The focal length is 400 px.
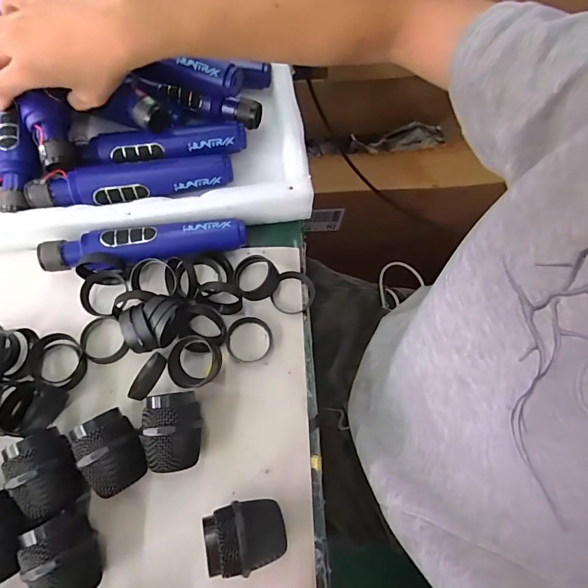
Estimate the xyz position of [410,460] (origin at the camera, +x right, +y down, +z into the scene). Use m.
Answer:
(0.106, 0.152, 0.367)

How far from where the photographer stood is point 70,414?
1.155 feet

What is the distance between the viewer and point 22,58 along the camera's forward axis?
31.3 cm

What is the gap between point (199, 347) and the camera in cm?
36.1

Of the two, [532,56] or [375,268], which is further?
[375,268]

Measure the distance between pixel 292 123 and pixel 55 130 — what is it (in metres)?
0.230

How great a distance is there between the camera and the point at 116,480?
12.07 inches

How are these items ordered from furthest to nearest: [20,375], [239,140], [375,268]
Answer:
[375,268] > [239,140] > [20,375]

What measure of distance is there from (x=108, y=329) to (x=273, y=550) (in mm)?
235

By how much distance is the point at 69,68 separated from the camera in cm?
31.3

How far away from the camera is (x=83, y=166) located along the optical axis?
1.259ft

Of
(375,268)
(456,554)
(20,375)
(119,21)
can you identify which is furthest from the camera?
(375,268)

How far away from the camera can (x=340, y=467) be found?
1.695 ft

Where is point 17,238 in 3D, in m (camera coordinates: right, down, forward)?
(-0.268, -0.053, 0.391)

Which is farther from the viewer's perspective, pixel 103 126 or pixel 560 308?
pixel 103 126

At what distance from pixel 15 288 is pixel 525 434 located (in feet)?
1.498

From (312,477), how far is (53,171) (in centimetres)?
36.6

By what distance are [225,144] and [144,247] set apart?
133mm

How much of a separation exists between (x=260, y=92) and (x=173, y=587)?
48.8 centimetres

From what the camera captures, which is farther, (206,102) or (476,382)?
(206,102)

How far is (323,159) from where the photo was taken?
74.2 cm

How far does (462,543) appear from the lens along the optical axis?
0.271m

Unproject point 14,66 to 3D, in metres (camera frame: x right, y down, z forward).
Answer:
(-0.222, -0.180, 0.320)
